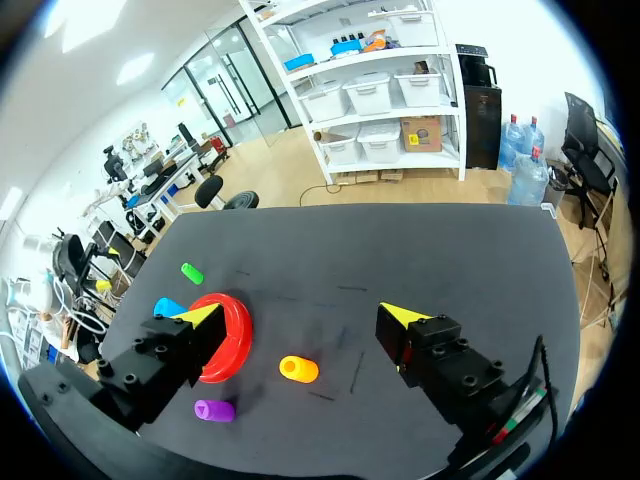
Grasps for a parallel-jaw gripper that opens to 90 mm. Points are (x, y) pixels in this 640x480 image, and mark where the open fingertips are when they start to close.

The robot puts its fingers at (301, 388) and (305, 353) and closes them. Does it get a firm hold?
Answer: Yes

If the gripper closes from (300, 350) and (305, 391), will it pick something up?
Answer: Yes

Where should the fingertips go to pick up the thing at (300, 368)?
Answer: [[296, 388], [307, 352]]

